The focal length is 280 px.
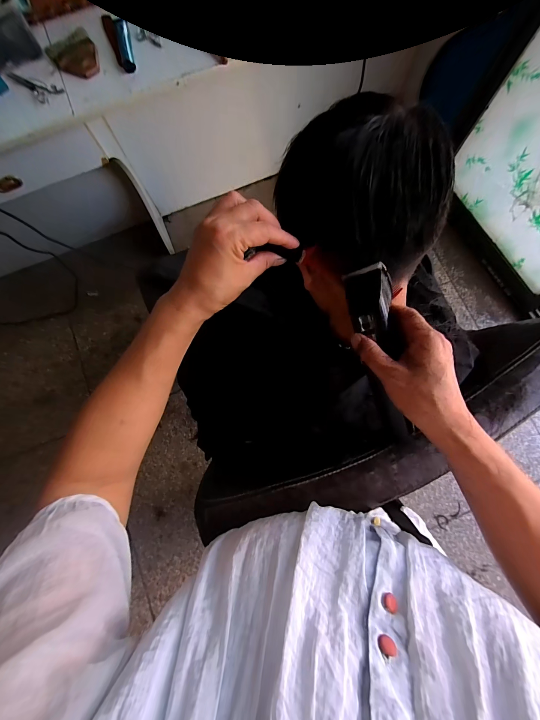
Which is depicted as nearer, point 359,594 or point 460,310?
point 359,594

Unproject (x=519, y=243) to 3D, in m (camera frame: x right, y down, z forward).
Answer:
(1.058, -0.495, 1.184)

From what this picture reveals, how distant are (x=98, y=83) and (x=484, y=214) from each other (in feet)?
4.950

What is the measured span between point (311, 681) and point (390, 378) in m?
0.197

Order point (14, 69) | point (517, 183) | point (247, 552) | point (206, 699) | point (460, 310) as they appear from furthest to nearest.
1. point (460, 310)
2. point (517, 183)
3. point (14, 69)
4. point (247, 552)
5. point (206, 699)

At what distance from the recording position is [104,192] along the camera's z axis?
1.206 metres

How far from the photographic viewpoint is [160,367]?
0.274m

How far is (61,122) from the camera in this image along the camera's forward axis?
2.273 ft

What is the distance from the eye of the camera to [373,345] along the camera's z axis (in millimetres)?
259

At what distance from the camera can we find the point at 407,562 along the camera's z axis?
0.704ft

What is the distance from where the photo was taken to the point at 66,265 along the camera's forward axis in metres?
1.228

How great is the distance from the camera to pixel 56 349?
4.332 ft

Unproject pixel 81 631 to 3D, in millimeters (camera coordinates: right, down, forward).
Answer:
(-114, 163, 168)

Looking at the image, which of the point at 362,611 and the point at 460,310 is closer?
the point at 362,611

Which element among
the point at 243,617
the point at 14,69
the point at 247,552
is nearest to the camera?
the point at 243,617

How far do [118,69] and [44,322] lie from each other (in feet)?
3.449

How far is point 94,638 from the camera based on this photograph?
0.175 metres

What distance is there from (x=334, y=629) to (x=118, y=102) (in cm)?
105.3

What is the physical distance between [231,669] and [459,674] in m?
0.130

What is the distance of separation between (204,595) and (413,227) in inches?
13.44

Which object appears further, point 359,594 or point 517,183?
point 517,183

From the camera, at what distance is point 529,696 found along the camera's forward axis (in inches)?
5.74

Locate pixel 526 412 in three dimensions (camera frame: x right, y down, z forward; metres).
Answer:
(0.335, 0.069, 0.365)
